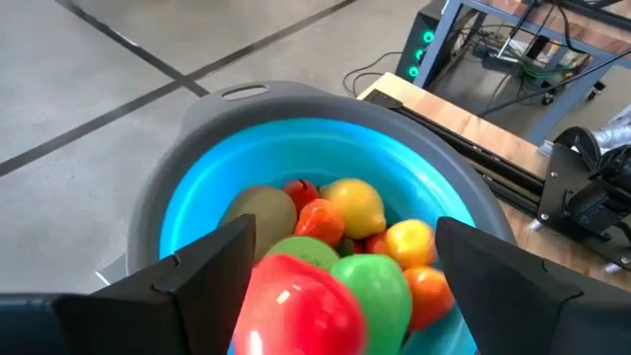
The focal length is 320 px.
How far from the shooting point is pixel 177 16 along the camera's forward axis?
2.422 metres

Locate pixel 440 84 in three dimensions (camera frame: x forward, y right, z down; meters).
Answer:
(2.152, 0.830, -0.650)

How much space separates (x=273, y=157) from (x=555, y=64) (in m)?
2.597

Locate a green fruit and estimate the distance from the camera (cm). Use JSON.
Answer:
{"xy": [380, 291], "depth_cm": 15.5}

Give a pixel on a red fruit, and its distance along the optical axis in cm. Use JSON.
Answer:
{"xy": [300, 301], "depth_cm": 12.0}

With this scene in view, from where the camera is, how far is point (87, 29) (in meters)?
2.141

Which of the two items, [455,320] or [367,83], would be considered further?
[367,83]

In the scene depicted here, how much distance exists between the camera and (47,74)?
1.797 metres

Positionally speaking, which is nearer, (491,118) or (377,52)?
(491,118)

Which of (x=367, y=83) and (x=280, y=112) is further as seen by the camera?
(x=367, y=83)

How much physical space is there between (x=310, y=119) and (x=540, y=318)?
0.191 metres

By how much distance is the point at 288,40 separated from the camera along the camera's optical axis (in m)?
2.417

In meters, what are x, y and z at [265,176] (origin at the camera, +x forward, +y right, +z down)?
(0.232, -0.037, -0.003)

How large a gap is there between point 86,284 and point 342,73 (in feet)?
6.147

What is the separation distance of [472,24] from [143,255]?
2658 mm

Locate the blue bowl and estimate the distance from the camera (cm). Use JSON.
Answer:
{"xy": [296, 148], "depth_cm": 23.9}

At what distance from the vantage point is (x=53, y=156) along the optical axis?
144.9 cm

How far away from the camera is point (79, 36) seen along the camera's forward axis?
81.50 inches

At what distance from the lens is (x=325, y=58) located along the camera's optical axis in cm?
234.0

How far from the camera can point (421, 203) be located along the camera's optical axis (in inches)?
8.72
